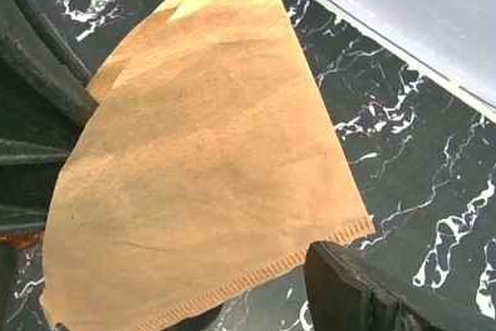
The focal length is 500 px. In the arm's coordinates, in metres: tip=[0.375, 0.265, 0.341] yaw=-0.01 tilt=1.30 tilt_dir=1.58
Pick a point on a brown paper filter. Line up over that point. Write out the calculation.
Brown paper filter: pixel (204, 175)
Where the gripper would land: (159, 249)
Gap right in the image ≈ 0.014 m
Gap up in the image ≈ 0.011 m
Image right, in the arm's axes = (cos(yaw), sin(yaw)) = (cos(-0.01), sin(-0.01)) = (1.000, -0.010)
Image up, in the arm's axes = (-sin(yaw), cos(yaw)) = (0.010, 1.000)
Move = gap right * image right + gap up * image up = 0.014 * (1.000, -0.010) + 0.011 * (0.010, 1.000) = (0.014, 0.011) m
New position = tip + move = (0.375, 0.265) + (0.014, 0.011) = (0.389, 0.276) m
Distance to move = sqrt(0.014^2 + 0.011^2) = 0.018 m
Lined up before moving (within 0.02 m)? 0.018 < 0.02, so yes
